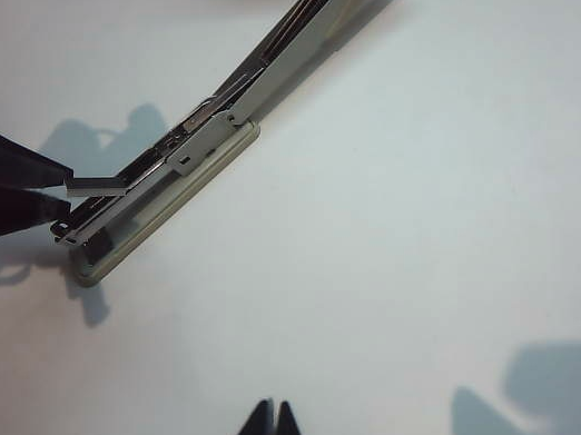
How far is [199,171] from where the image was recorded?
34.3 cm

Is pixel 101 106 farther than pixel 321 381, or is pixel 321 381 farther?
pixel 101 106

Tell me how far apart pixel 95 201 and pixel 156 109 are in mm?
96

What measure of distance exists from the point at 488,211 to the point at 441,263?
1.41 inches

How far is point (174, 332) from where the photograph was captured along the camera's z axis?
313 millimetres

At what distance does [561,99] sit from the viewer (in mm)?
260

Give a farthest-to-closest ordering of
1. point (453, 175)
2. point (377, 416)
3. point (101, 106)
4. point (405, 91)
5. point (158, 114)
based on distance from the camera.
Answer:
point (101, 106) → point (158, 114) → point (405, 91) → point (453, 175) → point (377, 416)

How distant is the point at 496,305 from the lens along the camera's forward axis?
0.24 meters

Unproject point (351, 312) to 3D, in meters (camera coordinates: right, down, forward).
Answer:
(0.032, 0.050, 0.268)

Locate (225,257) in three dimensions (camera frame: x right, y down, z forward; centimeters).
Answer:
(-4.0, 2.5, 31.7)

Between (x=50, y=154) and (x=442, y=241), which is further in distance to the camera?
(x=50, y=154)

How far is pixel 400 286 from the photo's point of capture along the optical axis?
26.1cm

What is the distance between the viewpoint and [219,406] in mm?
282

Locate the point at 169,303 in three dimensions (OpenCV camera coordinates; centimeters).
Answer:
(-7.5, 5.4, 32.3)

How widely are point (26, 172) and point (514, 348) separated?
0.28 metres

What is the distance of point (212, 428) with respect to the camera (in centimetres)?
27.9

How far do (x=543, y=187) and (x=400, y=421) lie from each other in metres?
0.14

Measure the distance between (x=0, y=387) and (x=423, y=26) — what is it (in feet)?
1.22

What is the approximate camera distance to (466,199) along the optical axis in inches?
10.34

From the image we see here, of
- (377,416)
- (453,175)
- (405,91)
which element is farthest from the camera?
(405,91)

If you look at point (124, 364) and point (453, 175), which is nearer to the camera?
point (453, 175)

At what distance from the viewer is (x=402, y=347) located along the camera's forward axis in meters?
0.25

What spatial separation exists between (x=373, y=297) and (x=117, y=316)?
0.17 meters
